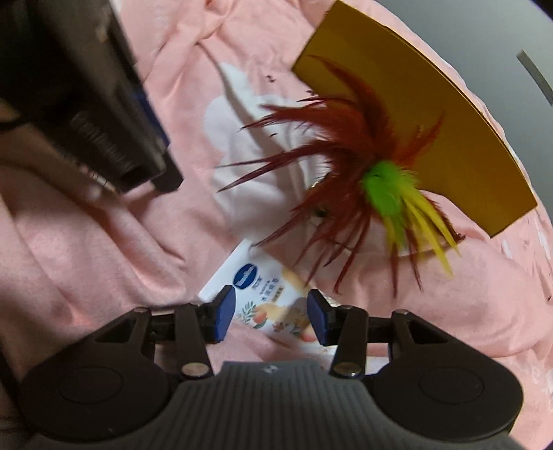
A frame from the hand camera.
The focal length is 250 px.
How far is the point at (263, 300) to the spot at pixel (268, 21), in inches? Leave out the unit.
14.3
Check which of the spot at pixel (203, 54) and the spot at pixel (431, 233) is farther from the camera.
spot at pixel (203, 54)
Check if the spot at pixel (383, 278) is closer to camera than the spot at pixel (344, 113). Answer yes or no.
no
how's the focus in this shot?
a bit soft, gripper blurry
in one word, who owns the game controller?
unknown
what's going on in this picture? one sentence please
a black game controller, a feathery red, green and yellow thing, a small white patterned item and a brown box-like object are lying on rumpled pink fabric, with a dark gripper part at the upper left.
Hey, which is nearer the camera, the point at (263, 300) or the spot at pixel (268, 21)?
point at (263, 300)
